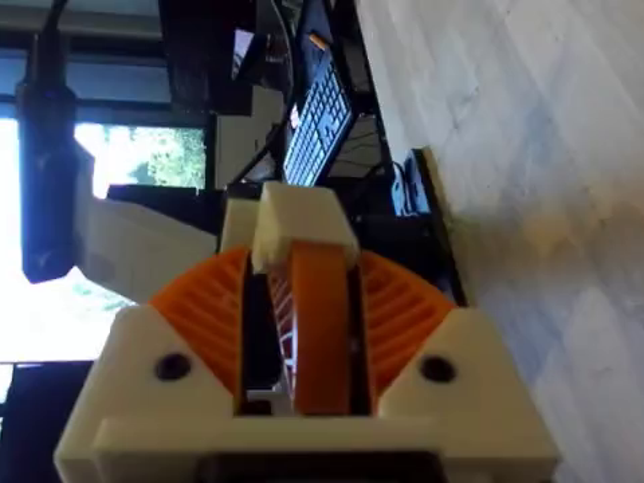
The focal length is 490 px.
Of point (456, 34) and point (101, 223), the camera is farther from point (456, 34).
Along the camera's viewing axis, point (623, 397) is 0.243 m out.
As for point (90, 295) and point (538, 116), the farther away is point (90, 295).
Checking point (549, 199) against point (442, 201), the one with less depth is point (549, 199).
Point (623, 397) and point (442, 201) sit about 0.226 m from each other.
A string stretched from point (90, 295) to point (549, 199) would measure 2.404 m.
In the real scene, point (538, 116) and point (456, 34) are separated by 0.144 m, point to point.
